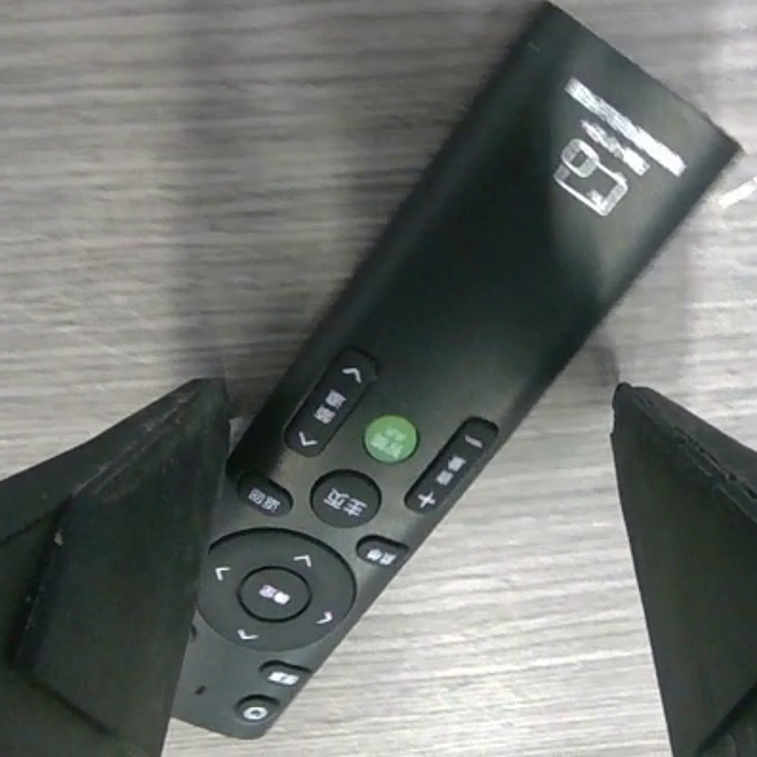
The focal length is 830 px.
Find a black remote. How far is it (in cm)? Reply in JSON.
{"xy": [576, 166], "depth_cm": 12.3}
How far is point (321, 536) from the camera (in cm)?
14.5
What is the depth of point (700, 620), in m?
0.10
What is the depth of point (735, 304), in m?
0.15
